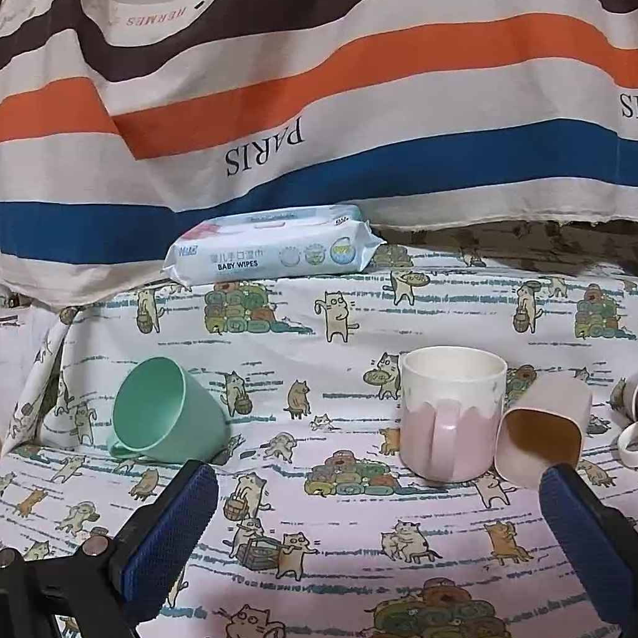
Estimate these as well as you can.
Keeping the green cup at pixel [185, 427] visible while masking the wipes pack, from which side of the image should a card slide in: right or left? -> right
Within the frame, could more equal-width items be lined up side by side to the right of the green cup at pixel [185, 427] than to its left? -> yes
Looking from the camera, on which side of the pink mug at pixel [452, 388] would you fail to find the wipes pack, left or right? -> right
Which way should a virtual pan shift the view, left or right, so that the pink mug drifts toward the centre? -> right
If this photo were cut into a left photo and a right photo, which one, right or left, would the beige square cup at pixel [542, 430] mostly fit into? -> right
